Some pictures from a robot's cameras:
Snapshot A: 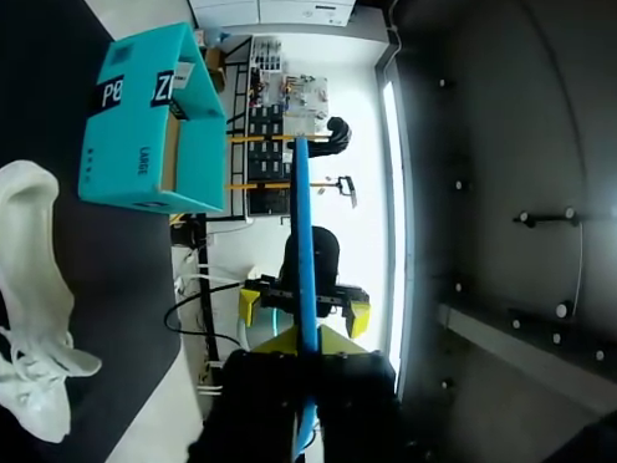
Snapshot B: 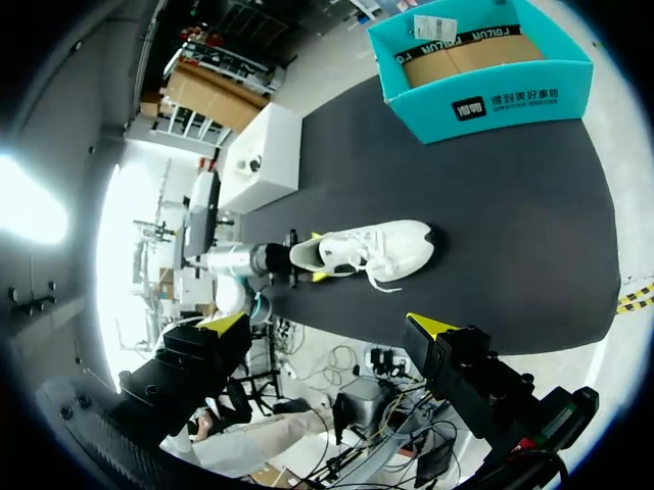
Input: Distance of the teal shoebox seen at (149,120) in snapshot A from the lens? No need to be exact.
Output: Approx. 0.3 m
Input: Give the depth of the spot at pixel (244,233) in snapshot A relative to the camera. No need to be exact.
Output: Approx. 3.1 m
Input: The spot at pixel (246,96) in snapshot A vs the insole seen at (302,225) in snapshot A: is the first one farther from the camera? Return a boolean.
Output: True
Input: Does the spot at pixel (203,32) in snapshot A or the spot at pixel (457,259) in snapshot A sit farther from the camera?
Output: The spot at pixel (457,259) in snapshot A
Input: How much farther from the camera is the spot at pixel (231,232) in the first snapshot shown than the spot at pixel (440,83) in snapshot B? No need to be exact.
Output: 2.9 m
